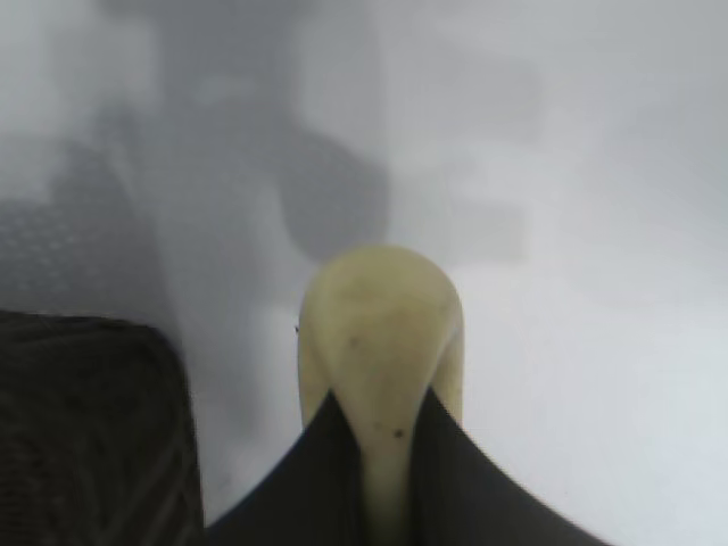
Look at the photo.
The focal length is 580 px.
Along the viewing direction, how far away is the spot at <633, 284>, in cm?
21 cm

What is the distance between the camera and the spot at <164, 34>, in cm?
23 cm

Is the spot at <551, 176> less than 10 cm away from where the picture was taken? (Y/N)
N

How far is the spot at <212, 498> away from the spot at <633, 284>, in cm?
19 cm

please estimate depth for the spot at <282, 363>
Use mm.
241 mm

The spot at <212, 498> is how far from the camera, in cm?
26 cm

